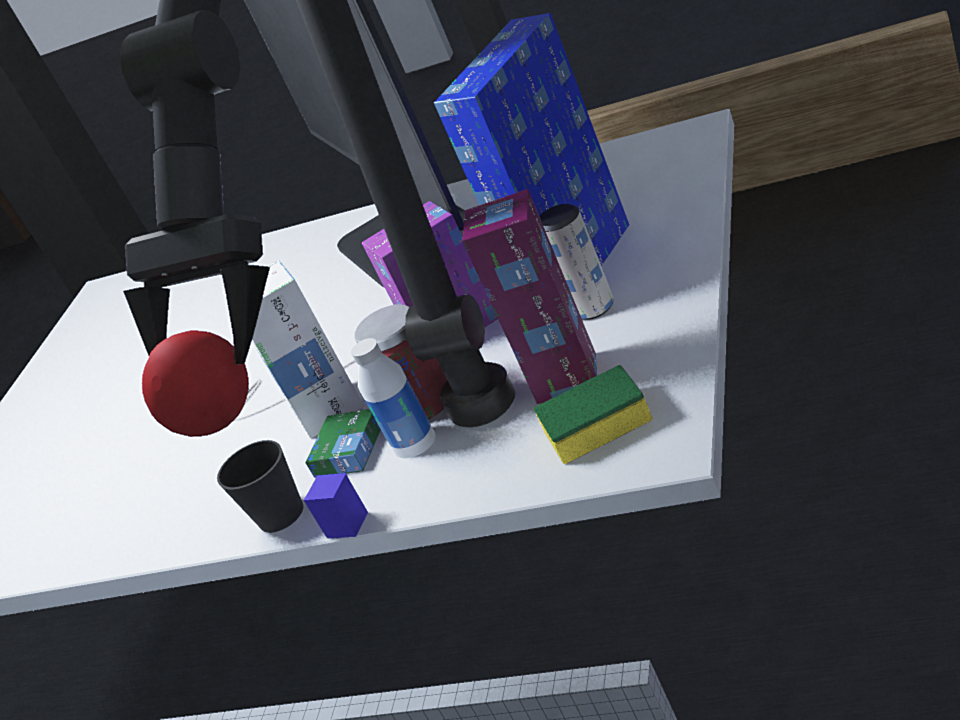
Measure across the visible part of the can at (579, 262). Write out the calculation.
Actual size: about 14.0 cm
Edges: (556, 205), (601, 314)
Size in the image = sqrt((601 - 556)^2 + (314 - 205)^2) = 118 px
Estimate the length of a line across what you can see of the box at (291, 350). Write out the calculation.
Actual size: about 7.5 cm
Edges: (266, 364), (323, 333)
Size in the image = sqrt((323 - 266)^2 + (364 - 333)^2) = 65 px
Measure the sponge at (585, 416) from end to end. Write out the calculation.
Actual size: about 10.5 cm
Edges: (547, 436), (639, 390)
Size in the image = sqrt((639 - 547)^2 + (436 - 390)^2) = 103 px
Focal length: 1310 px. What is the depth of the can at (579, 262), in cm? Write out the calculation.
Depth = focal length * actual size / size in the image = 1310 * 14.0 / 118 = 155.4 cm
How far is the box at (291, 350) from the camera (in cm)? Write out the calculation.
Depth = focal length * actual size / size in the image = 1310 * 7.5 / 65 = 151.2 cm
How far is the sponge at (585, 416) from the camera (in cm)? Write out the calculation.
Depth = focal length * actual size / size in the image = 1310 * 10.5 / 103 = 133.5 cm
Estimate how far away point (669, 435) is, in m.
1.316
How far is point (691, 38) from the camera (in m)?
3.624
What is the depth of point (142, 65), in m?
0.984
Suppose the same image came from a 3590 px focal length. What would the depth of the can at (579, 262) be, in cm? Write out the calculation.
Depth = focal length * actual size / size in the image = 3590 * 14.0 / 118 = 425.9 cm
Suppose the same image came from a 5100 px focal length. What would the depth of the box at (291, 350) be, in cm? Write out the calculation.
Depth = focal length * actual size / size in the image = 5100 * 7.5 / 65 = 588.5 cm
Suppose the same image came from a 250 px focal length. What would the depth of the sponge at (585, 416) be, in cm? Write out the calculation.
Depth = focal length * actual size / size in the image = 250 * 10.5 / 103 = 25.5 cm
